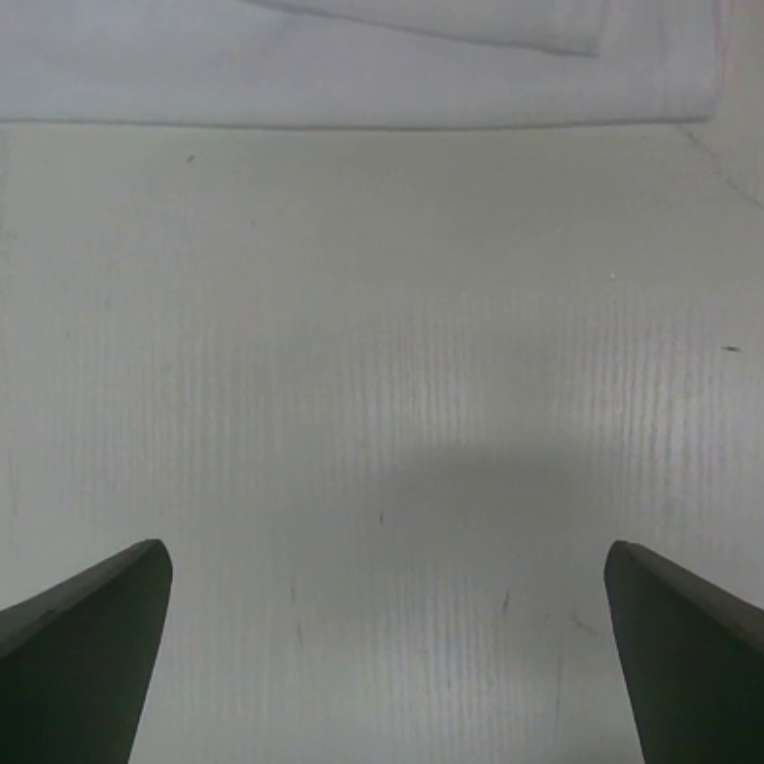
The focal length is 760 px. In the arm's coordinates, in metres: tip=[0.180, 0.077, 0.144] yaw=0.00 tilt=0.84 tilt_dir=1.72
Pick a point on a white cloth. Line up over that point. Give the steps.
White cloth: pixel (189, 63)
Going straight down, the gripper lands at: (445, 496)
Gap right in the picture ≈ -0.101 m
Gap up in the picture ≈ 0.167 m
Picture right, in the arm's axes = (cos(yaw), sin(yaw)) = (cos(0.00), sin(0.00)) = (1.000, 0.000)
Picture up, in the arm's axes = (-sin(yaw), cos(yaw)) = (0.000, 1.000)
Move = gap right × picture right + gap up × picture up = -0.101 × (1.000, 0.000) + 0.167 × (0.000, 1.000) = (-0.101, 0.167) m
New position = tip + move = (0.180, 0.077) + (-0.101, 0.167) = (0.079, 0.244) m
Length of the move = √((-0.101)² + 0.167²) = 0.195 m
Lined up before moving (within 0.02 m)? 0.195 ≥ 0.02, so no
